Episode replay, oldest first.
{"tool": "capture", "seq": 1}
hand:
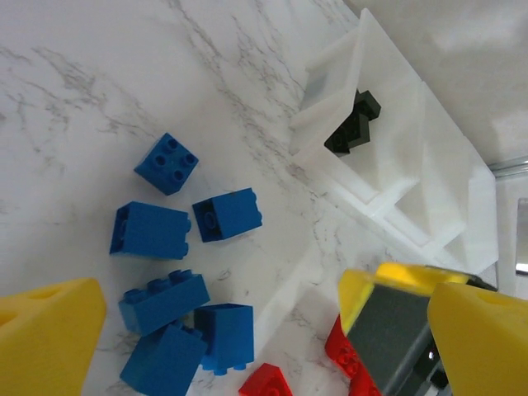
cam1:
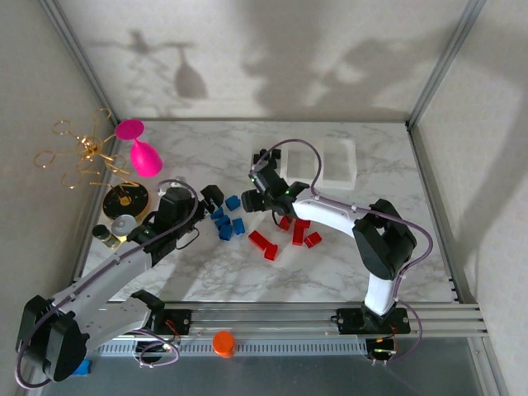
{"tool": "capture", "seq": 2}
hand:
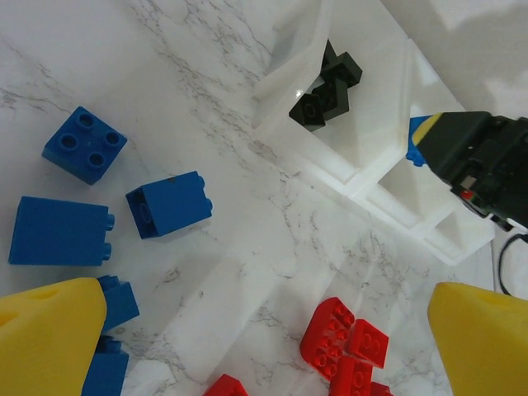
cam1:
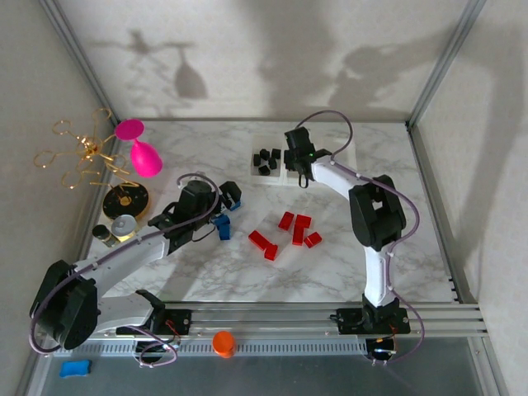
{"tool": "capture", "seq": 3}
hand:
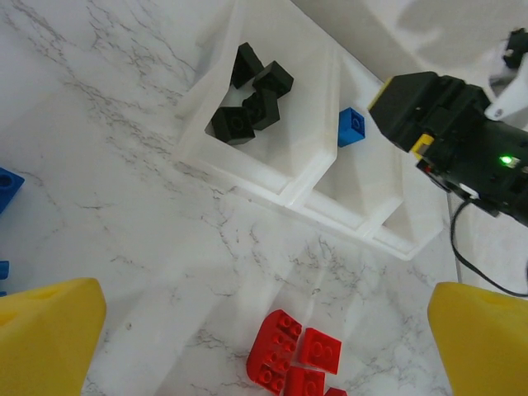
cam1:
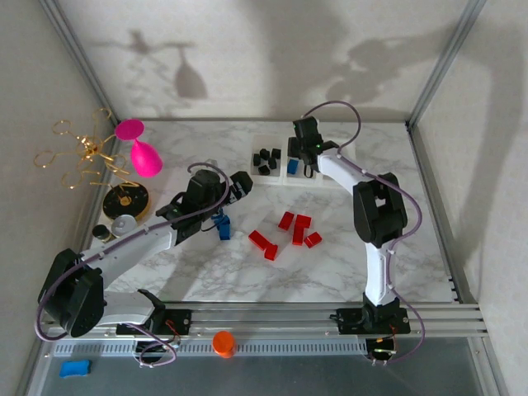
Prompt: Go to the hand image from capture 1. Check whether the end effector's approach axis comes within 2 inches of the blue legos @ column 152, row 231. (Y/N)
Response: N

